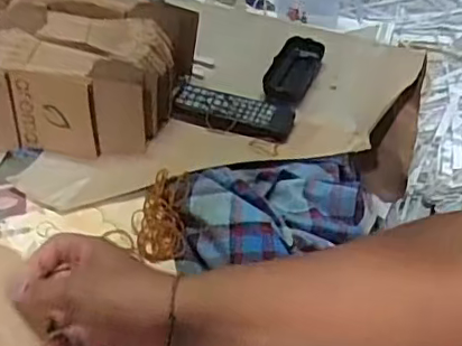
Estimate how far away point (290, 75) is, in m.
0.777
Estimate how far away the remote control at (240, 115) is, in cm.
73.7
